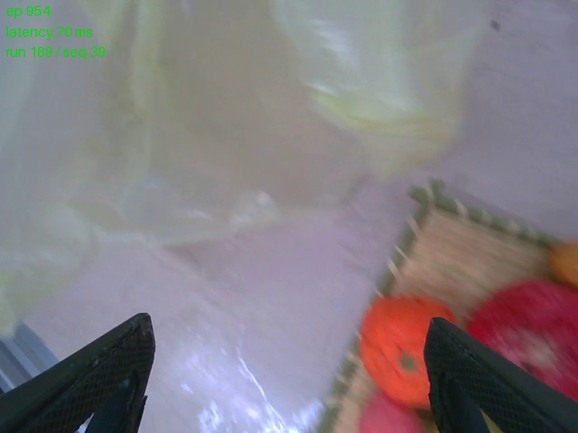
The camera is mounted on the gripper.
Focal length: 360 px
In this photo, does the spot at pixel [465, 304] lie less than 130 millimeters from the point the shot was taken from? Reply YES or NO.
NO

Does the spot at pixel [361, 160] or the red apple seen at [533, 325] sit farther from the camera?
The spot at pixel [361, 160] is the more distant one.

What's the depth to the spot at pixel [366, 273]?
Its depth is about 261 millimeters.

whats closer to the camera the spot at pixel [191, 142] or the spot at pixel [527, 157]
The spot at pixel [527, 157], it seems.

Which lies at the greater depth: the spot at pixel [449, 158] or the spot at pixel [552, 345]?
It would be the spot at pixel [449, 158].

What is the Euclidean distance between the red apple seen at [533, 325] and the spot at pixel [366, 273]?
112 millimeters or so.

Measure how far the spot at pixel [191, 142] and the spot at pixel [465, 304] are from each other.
I get 266 millimeters.

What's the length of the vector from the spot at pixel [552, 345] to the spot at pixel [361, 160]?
Best guess: 172 millimeters.

